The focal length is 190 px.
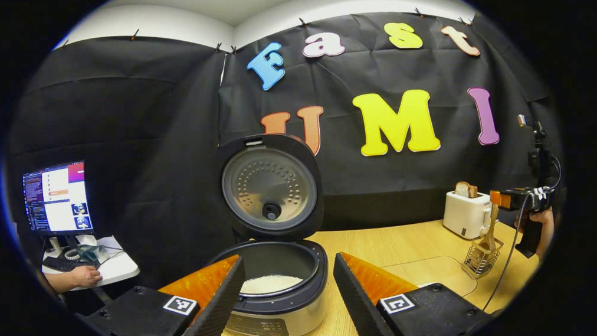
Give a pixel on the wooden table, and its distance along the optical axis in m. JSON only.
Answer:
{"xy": [383, 248], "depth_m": 0.516}

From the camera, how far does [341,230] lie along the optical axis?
2.509 ft

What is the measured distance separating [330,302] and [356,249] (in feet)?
0.93

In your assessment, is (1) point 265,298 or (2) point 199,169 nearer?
(1) point 265,298

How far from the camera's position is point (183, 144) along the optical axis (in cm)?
83.4

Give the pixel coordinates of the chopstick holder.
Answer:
(481,256)

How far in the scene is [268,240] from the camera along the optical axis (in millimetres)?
377

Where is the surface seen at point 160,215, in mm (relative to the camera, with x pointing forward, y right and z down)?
(712, -681, 257)

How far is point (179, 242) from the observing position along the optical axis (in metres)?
0.76

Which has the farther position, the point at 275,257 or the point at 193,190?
the point at 193,190

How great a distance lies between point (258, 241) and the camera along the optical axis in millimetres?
367

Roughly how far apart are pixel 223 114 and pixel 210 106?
10.5 centimetres

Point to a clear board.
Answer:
(435,272)

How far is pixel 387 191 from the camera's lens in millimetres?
686

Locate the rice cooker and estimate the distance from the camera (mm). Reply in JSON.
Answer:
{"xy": [276, 294], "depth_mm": 187}

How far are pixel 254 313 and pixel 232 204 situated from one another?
26.8 centimetres

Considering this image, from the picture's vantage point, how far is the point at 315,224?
0.36m

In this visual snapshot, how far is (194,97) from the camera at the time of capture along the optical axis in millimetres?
872

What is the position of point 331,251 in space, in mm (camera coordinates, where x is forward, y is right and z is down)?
(564, 115, 315)

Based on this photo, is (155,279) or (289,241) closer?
(289,241)

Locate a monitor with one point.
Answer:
(57, 196)

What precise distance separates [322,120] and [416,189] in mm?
516
